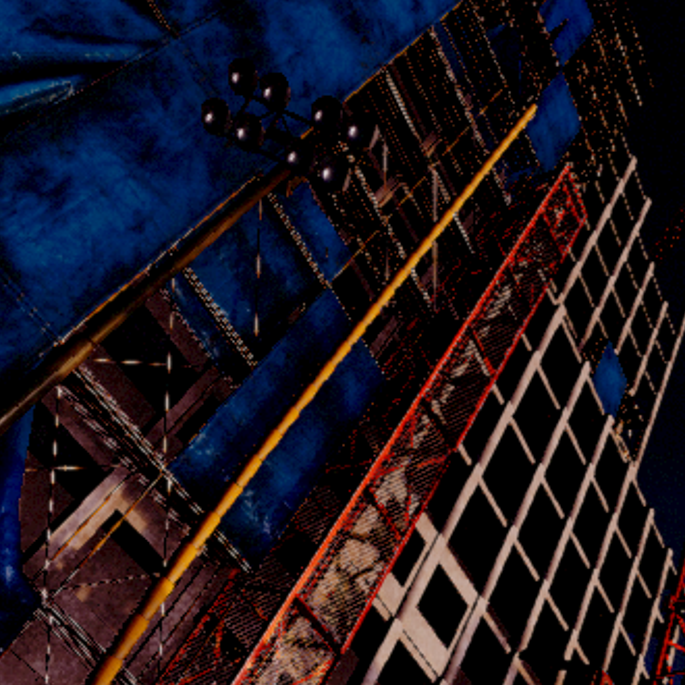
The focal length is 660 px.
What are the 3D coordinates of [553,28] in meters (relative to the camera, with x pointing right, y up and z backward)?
(13.39, 19.95, -44.84)

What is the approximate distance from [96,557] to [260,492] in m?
6.58

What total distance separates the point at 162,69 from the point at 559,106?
3350cm

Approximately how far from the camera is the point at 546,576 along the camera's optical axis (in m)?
32.2

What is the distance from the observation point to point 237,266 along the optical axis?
19107 millimetres

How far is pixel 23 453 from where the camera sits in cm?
1324

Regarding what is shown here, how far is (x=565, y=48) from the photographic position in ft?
150

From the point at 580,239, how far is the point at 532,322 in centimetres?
1674

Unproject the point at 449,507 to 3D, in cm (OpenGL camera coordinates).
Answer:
(442, -696, -2752)

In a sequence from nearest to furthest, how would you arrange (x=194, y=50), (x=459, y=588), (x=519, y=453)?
1. (x=194, y=50)
2. (x=459, y=588)
3. (x=519, y=453)

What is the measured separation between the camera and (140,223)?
53.9 ft

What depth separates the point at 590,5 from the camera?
175 ft

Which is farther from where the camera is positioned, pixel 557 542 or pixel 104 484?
pixel 557 542

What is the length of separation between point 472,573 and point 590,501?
356 inches

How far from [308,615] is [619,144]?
52.9 m

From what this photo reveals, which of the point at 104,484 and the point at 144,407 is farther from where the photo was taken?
the point at 144,407

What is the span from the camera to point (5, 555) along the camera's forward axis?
12584 millimetres

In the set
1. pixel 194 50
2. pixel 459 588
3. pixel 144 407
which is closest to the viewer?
pixel 194 50

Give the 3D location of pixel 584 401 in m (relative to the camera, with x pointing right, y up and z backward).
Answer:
(14.16, -3.62, -39.67)

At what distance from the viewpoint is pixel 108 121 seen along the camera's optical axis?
1618 cm

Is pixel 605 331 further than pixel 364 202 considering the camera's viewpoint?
Yes

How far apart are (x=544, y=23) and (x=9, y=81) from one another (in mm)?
38564

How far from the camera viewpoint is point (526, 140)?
32264 mm
